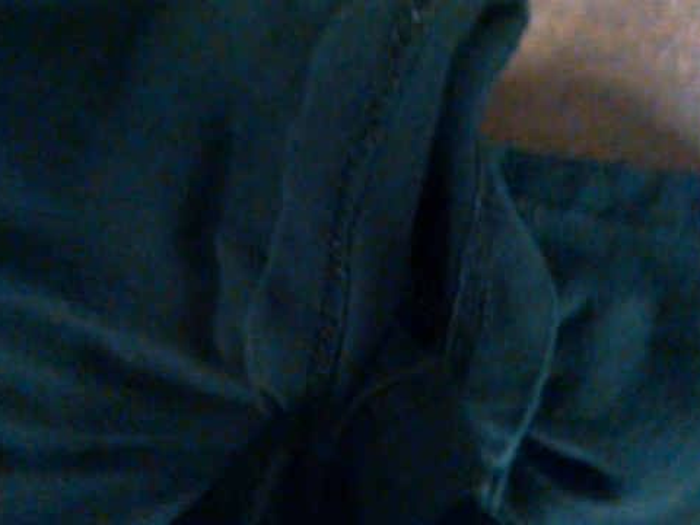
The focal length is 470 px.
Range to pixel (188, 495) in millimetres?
From the lens, pixel (188, 495) is about 112 millimetres away.
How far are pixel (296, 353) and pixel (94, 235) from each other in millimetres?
In the real scene, pixel (296, 353) and pixel (94, 235) are separated by 50 millimetres, point to point.
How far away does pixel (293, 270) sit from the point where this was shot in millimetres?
The photo places pixel (293, 270) at a depth of 89 millimetres.
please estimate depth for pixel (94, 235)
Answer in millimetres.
The camera depth at pixel (94, 235) is 97 millimetres.
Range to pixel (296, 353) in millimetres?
In this image, the depth of pixel (296, 353) is roughly 89 millimetres.
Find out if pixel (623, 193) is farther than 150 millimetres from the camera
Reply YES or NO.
NO
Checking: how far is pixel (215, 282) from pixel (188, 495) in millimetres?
The Euclidean distance from pixel (215, 282) to pixel (188, 495) measures 56 millimetres.
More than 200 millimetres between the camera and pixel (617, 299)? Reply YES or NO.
NO
